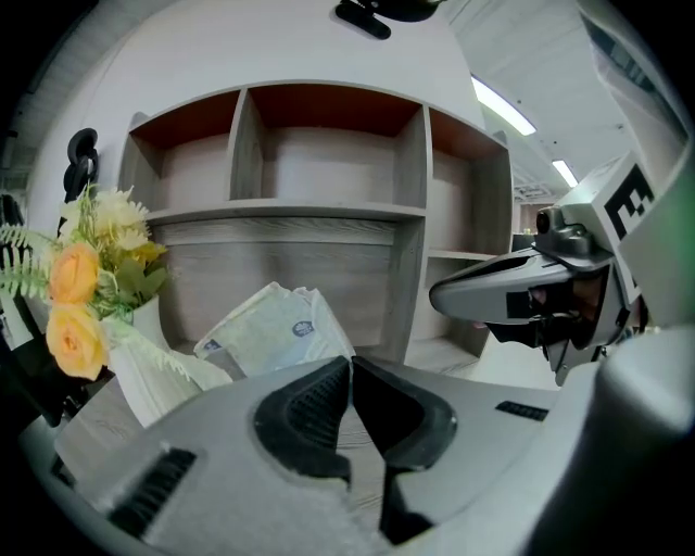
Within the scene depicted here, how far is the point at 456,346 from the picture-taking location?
0.41m

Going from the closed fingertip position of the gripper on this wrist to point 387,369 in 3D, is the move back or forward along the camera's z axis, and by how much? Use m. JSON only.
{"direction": "back", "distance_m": 0.022}

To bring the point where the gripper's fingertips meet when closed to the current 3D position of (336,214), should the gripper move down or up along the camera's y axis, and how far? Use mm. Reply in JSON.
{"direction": "up", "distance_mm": 163}

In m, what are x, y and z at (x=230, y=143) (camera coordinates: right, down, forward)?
(-0.169, -0.192, 0.166)

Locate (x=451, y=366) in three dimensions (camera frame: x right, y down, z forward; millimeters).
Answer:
(254, 222, 339)

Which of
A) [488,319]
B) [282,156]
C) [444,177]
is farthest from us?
[444,177]

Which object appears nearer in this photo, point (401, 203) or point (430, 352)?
point (401, 203)

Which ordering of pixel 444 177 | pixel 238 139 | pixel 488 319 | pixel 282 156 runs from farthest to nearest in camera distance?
1. pixel 444 177
2. pixel 282 156
3. pixel 238 139
4. pixel 488 319

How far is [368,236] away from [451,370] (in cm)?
37.5

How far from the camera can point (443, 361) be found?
0.36 m

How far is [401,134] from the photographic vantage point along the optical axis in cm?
27.9

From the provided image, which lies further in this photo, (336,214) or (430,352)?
(430,352)

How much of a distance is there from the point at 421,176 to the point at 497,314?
244 millimetres

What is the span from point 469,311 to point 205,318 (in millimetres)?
527

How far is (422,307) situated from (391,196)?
0.30 metres

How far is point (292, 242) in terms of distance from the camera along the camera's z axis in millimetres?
334

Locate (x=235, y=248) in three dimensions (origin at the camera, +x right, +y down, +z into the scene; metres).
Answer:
(-0.249, -0.064, 0.315)

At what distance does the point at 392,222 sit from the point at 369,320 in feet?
0.81

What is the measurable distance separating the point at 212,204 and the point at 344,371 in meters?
0.27

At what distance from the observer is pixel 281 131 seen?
276 mm

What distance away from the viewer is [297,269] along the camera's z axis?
1.154 feet

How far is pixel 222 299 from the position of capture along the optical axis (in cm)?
33.9

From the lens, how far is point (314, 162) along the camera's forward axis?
306 mm

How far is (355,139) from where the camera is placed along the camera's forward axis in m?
0.30

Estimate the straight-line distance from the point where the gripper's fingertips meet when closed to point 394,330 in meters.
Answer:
0.27

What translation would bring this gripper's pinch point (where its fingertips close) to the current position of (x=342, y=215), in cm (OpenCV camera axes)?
(-1.9, -16.6, 17.8)
